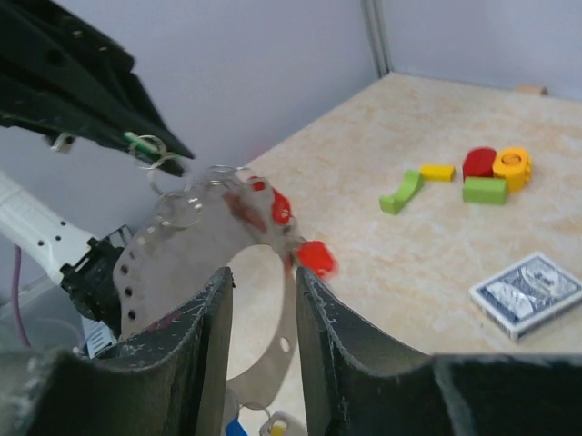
From the viewpoint of this photo, pixel 557,130 is 60.7 centimetres away.
Pixel 316,126 and pixel 444,338 are 56.9 centimetres apart.
Between pixel 581,137 and pixel 126,111, the one closer to the camera is pixel 126,111.
The estimated depth of pixel 316,126 from the camera is 87.2 centimetres.
The depth at pixel 444,338 is 42.0 centimetres.
